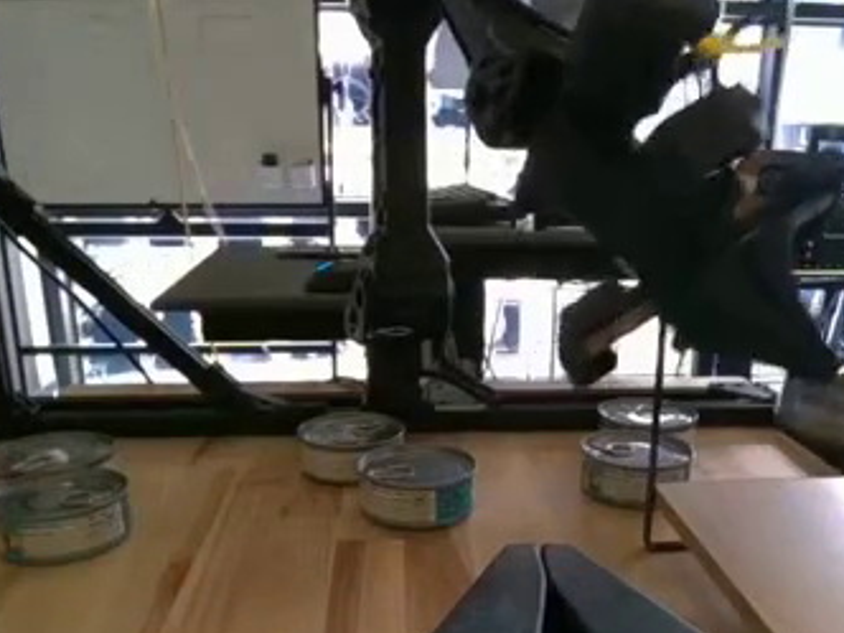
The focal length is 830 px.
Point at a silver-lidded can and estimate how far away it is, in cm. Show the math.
Location: (418, 476)
Edges: (362, 486), (471, 486)
Span in the image = 471 - 362 = 109 px
True span: about 7.7 cm
Distance = focal length * true span / span in the image = 830 * 7.7 / 109 = 58.6 cm
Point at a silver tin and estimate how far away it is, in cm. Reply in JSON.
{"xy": [62, 514], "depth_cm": 51.8}
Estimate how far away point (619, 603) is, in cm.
8.5
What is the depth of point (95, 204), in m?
3.546
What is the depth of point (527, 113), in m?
0.466
